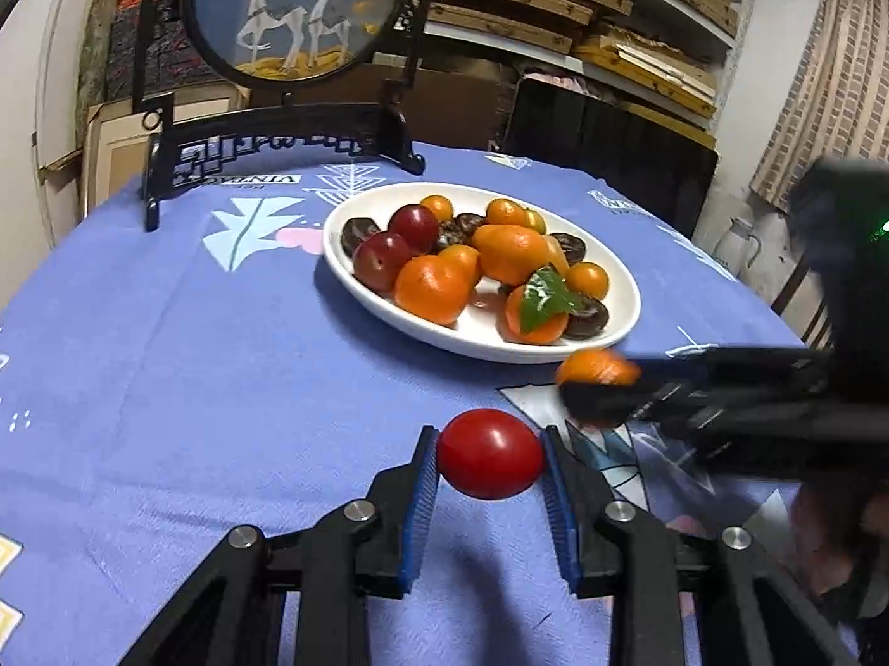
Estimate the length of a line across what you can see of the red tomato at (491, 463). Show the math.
Real size: about 2.8 cm
Endpoints: (491, 408), (491, 501)
Apparent size = 501 - 408 = 93 px
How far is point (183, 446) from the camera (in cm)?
14.0
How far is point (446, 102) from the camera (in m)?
1.105
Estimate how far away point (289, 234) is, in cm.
31.1
